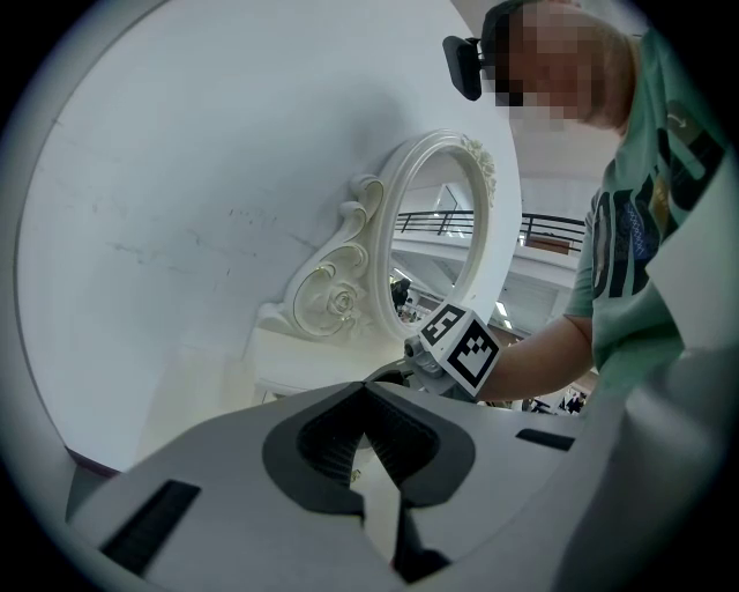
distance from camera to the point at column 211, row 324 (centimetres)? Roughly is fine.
24 centimetres or so.

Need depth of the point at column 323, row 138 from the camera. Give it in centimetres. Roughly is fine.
That's 25 centimetres.

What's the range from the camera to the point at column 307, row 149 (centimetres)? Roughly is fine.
24 centimetres from the camera.

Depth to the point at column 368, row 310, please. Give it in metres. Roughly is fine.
The depth is 0.37 metres.

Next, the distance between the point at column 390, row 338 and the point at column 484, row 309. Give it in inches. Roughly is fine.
Straight line: 29 inches.

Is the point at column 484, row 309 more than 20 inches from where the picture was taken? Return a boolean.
true

